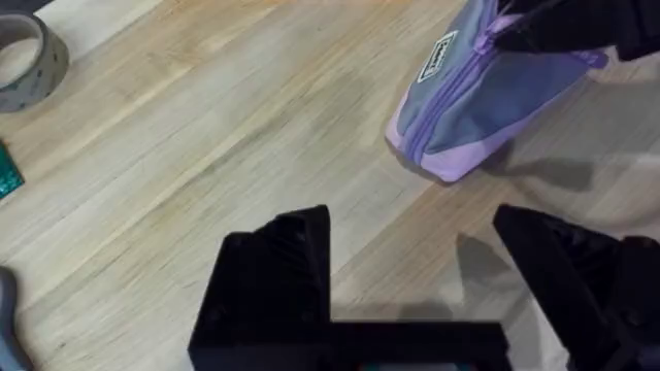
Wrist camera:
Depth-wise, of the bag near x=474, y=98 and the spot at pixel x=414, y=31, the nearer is the bag near x=474, y=98.
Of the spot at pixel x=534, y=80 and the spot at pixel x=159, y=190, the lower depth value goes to the spot at pixel x=534, y=80.
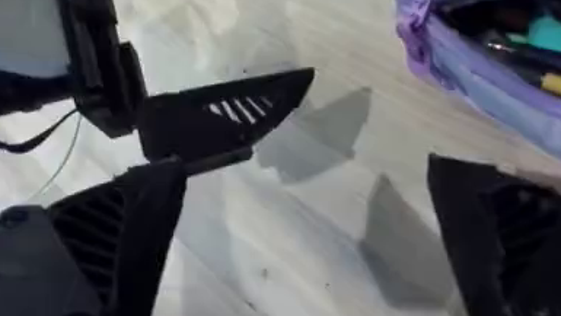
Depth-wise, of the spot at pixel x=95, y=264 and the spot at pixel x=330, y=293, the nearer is the spot at pixel x=95, y=264.
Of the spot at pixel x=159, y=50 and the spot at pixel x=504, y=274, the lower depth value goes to the spot at pixel x=504, y=274.
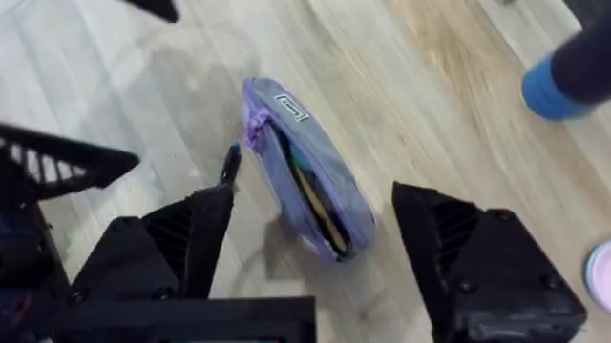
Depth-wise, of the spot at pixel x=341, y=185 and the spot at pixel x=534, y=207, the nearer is the spot at pixel x=341, y=185.
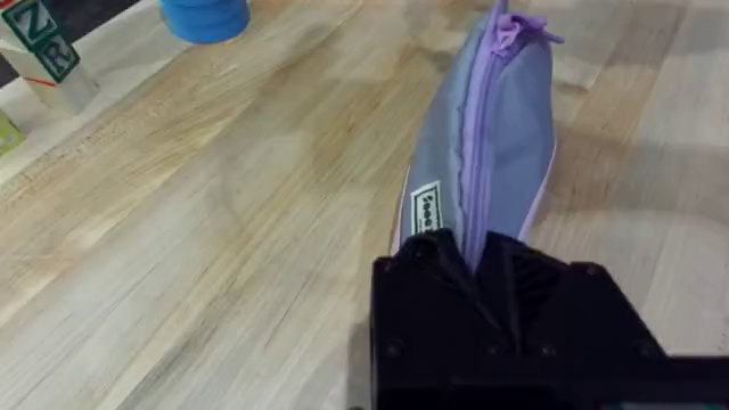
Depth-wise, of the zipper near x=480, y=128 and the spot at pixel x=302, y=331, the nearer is the zipper near x=480, y=128.
